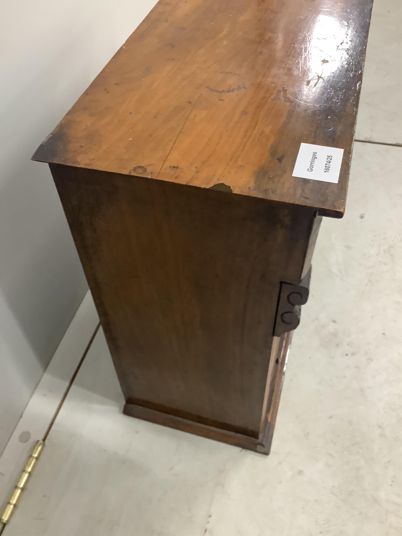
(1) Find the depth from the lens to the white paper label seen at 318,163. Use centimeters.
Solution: approx. 67.7 centimeters
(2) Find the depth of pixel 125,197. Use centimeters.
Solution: approx. 71.8 centimeters
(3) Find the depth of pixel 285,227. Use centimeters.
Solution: approx. 68.8 centimeters
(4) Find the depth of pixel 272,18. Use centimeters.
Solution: approx. 89.8 centimeters
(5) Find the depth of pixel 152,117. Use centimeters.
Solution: approx. 74.7 centimeters
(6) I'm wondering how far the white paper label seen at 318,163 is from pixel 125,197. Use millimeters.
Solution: approx. 226 millimeters
